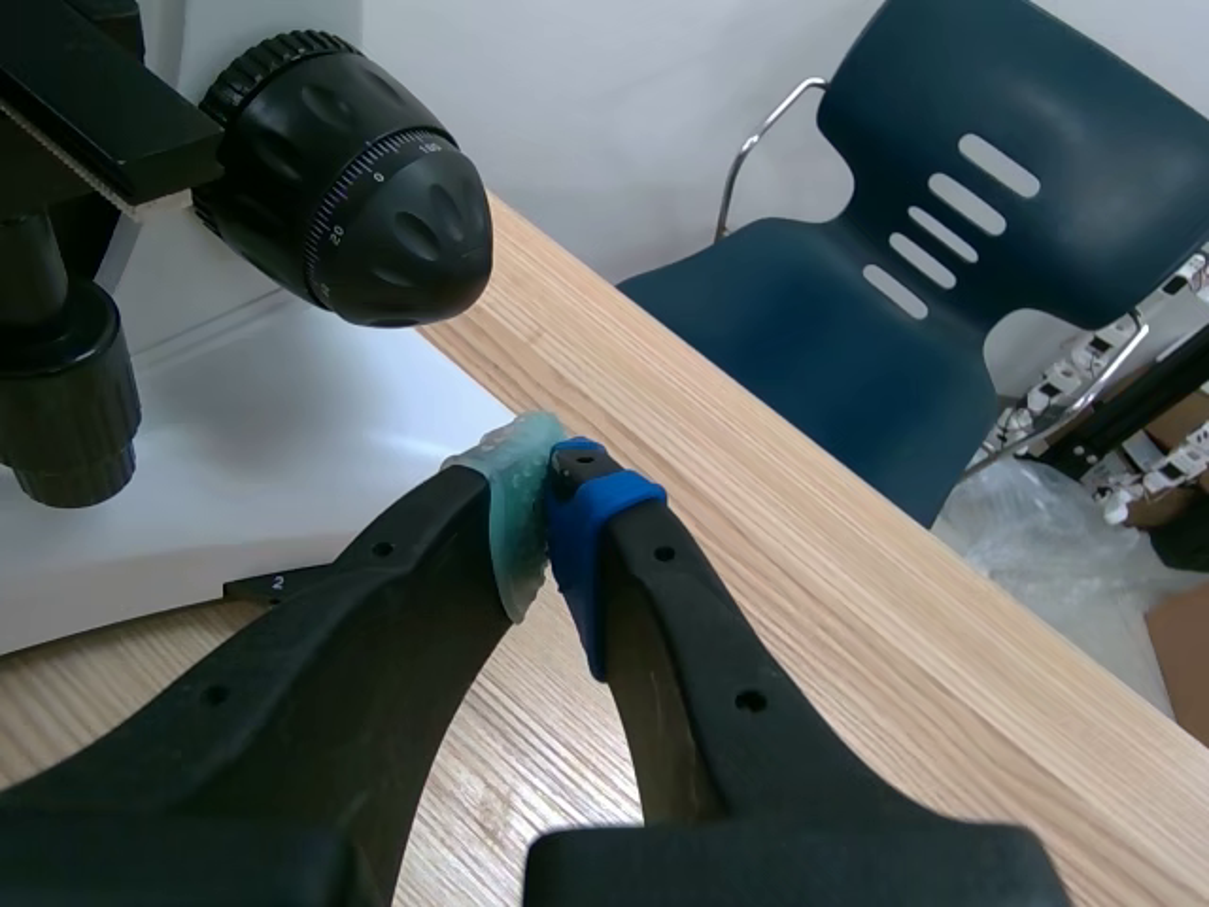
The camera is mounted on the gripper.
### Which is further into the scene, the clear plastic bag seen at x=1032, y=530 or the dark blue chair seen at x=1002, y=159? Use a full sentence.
Of the clear plastic bag seen at x=1032, y=530 and the dark blue chair seen at x=1002, y=159, the more remote from the camera is the clear plastic bag.

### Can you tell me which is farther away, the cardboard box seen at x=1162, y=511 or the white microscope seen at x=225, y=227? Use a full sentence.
As for the cardboard box seen at x=1162, y=511 and the white microscope seen at x=225, y=227, the farther away is the cardboard box.

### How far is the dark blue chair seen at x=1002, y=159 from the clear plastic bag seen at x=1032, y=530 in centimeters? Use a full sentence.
The distance of the dark blue chair seen at x=1002, y=159 from the clear plastic bag seen at x=1032, y=530 is about 86.4 cm.

